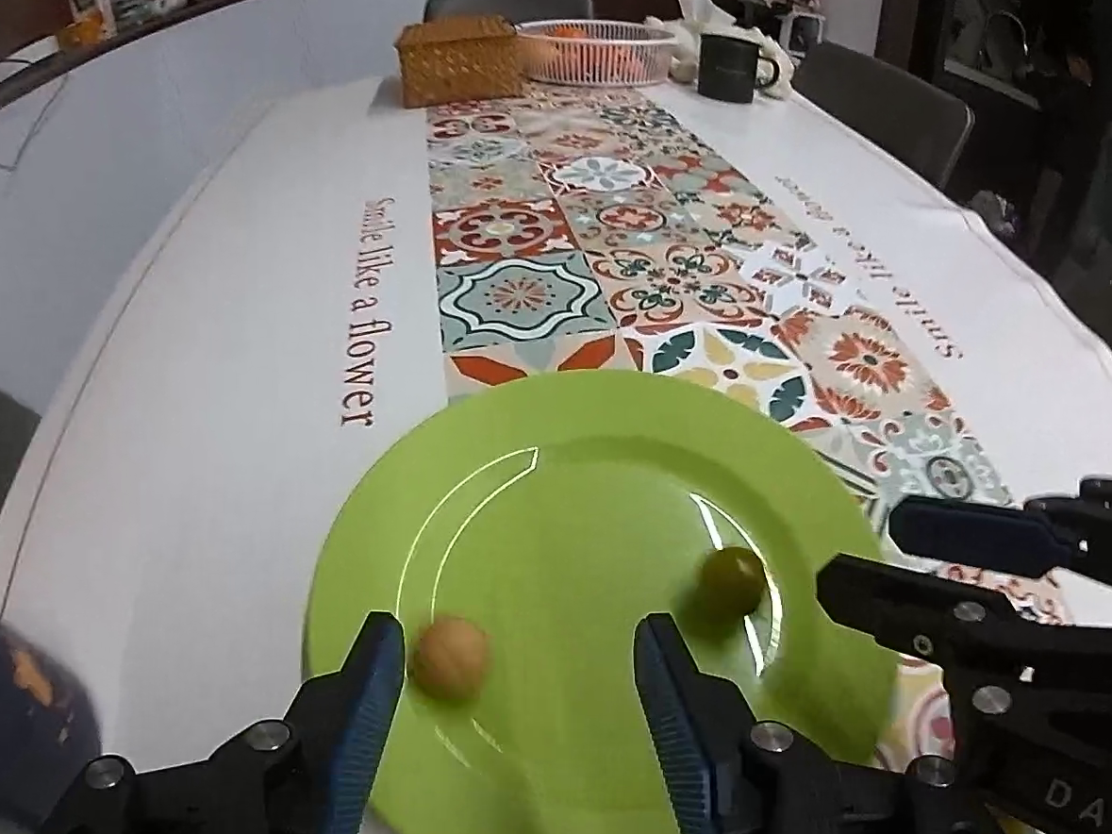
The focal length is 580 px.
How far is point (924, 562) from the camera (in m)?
0.215
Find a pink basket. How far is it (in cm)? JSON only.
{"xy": [617, 53], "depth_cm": 62.5}
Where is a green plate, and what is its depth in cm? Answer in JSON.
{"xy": [554, 508], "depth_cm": 23.8}
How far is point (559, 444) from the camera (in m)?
0.251
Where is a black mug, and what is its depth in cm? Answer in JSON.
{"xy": [732, 61], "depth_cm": 60.3}
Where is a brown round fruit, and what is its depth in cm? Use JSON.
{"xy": [449, 662], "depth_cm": 18.0}
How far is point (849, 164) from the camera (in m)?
0.518
